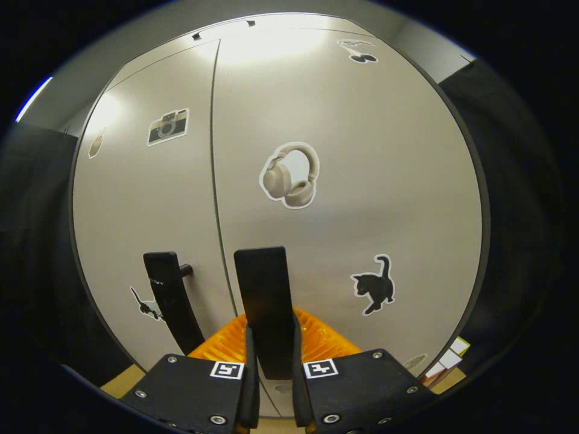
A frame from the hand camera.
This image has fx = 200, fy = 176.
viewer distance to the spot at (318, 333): 10.5 cm
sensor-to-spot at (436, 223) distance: 15.3 cm
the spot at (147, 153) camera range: 16.8 cm
